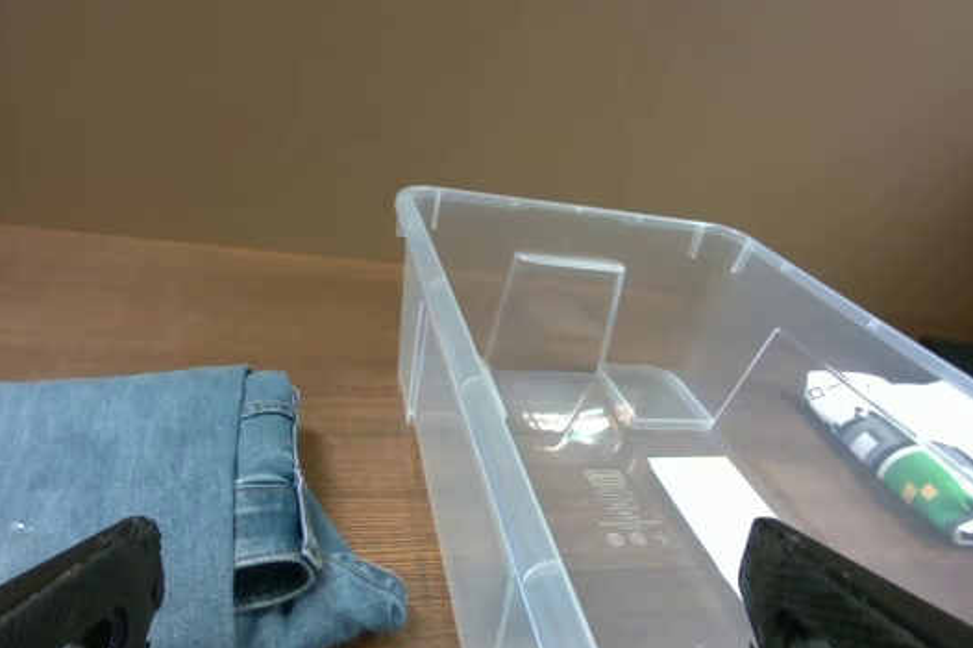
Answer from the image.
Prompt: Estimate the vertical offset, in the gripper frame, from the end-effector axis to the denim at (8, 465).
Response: In the tool frame, the vertical correction needed to align with the denim at (8, 465) is 9.3 cm down.

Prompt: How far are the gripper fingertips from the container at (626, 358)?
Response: From the fingertips, the distance to the container comes to 42.6 cm.

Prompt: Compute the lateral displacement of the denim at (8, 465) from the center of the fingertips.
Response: The left-right offset of the denim at (8, 465) with respect to the end effector is 19.6 cm to the left.

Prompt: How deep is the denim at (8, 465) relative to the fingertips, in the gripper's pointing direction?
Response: In the gripper's forward direction, the gap from the tips to the denim at (8, 465) measures 13.7 cm.

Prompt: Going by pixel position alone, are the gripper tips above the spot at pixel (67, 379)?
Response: No.

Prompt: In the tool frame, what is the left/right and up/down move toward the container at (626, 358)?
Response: The in-plane displacement from the gripper axis to the container at (626, 358) amounts to 13.9 cm to the right and 16.4 cm down.

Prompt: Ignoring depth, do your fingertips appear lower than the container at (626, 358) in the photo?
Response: Yes.

